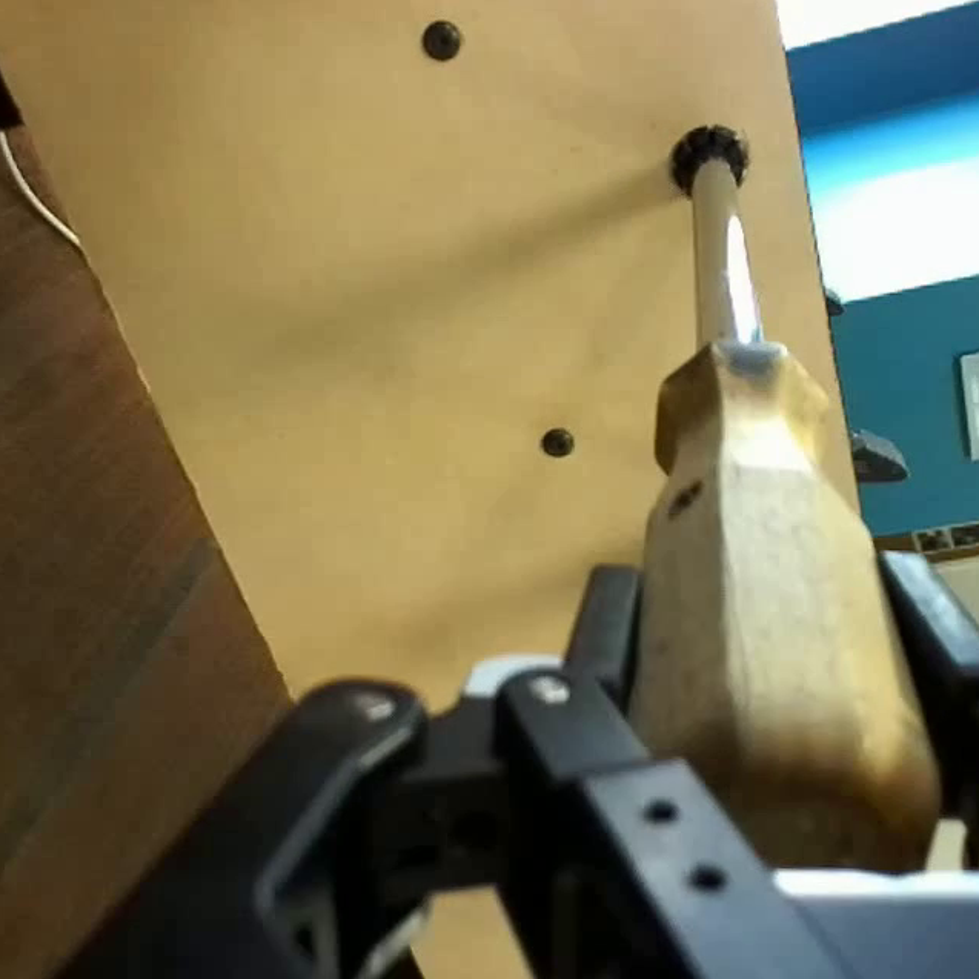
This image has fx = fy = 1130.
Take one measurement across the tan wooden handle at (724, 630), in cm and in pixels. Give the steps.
Real size ≈ 3.4 cm
Opposite edges: (638, 655), (879, 586)
Size in the image = sqrt((879 - 638)^2 + (655 - 586)^2) = 251 px
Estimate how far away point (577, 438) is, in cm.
49.5
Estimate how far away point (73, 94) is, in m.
0.448
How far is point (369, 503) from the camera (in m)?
0.524
